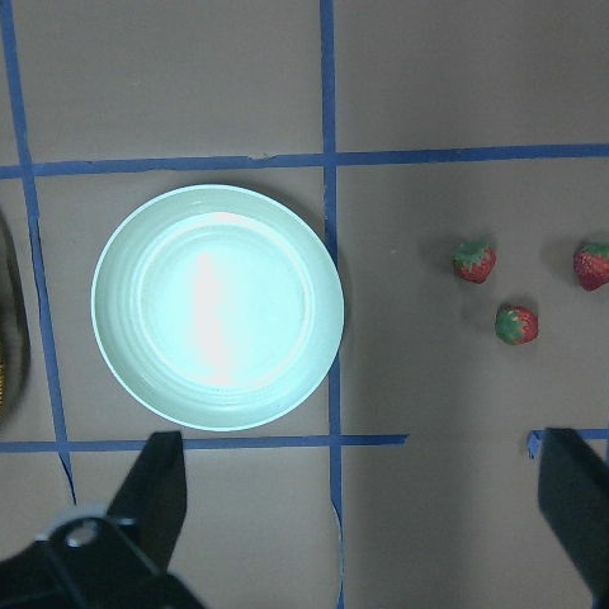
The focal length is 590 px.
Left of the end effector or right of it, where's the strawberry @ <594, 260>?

To line up with the strawberry @ <594, 260>, the gripper must shift right.

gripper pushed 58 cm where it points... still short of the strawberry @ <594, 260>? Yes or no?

No

